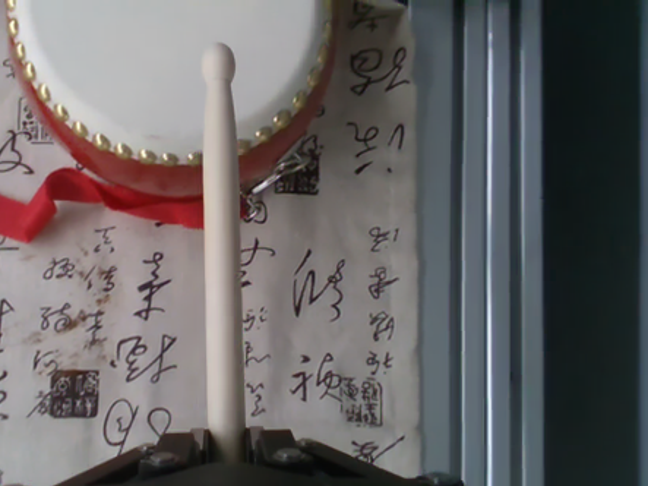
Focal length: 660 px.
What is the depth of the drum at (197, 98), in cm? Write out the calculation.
True size ≈ 15.6 cm
Endpoints: (27, 98), (322, 98)
Apparent size = 322 − 27 = 295 px
Depth = focal length × true size ÷ apparent size = 660 × 15.6 ÷ 295 = 34.9 cm
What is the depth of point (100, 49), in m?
0.325
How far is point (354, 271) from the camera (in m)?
0.438
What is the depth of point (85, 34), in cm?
32.5
